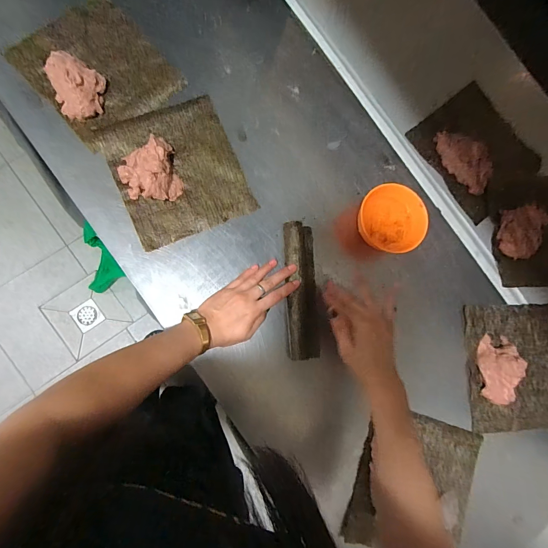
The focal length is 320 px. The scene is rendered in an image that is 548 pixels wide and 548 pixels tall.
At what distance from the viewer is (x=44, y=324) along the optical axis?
1.086 metres

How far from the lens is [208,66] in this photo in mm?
513

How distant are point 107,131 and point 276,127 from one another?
0.857 ft

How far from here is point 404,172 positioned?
572 mm

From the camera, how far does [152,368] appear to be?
0.320 m

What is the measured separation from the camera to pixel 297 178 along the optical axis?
52.8 centimetres

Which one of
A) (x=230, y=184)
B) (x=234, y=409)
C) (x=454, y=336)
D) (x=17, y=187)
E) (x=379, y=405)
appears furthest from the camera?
(x=17, y=187)

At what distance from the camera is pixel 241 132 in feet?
1.686

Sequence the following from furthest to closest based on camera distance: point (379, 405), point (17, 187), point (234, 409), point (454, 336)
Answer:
1. point (17, 187)
2. point (454, 336)
3. point (234, 409)
4. point (379, 405)

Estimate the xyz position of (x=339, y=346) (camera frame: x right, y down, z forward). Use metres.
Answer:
(0.082, 0.095, 0.424)

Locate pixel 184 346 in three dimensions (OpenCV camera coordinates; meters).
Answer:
(-0.111, 0.089, 0.375)

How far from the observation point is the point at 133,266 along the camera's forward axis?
0.442 metres

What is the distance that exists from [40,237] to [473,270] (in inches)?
53.26

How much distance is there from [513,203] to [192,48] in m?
0.599

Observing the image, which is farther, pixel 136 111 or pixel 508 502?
pixel 508 502

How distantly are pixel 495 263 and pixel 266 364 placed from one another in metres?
0.435

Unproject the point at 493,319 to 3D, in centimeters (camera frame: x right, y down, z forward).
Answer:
(35.9, 7.7, 57.9)

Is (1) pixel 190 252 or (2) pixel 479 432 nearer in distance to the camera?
(1) pixel 190 252

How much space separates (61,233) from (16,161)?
315mm

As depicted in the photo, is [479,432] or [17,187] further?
[17,187]

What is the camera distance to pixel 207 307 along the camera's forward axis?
437mm

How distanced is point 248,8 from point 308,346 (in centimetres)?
56.3

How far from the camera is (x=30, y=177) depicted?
3.733 ft
